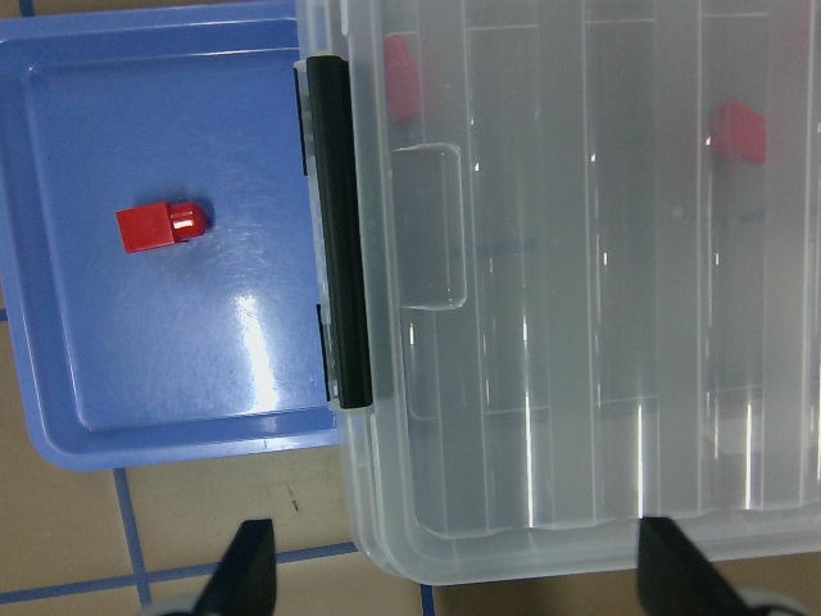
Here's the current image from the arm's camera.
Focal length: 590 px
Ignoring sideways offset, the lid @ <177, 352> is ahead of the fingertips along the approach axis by 31.4 centimeters.
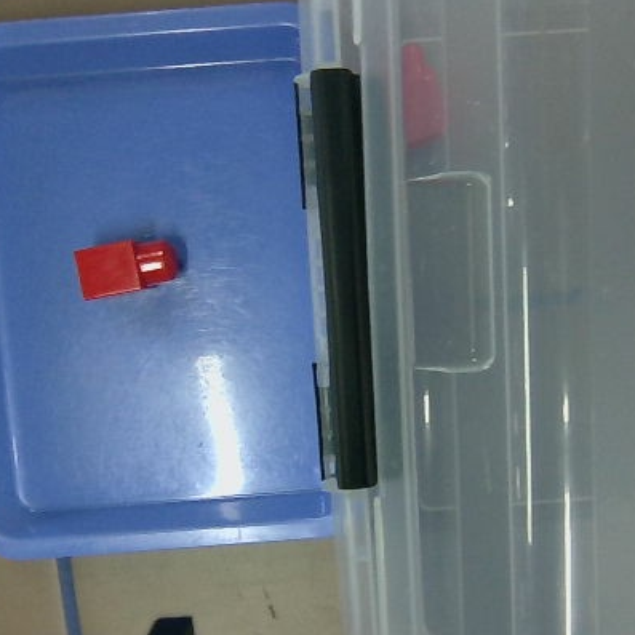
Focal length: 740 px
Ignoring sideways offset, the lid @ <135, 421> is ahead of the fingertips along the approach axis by 33.2 centimeters.
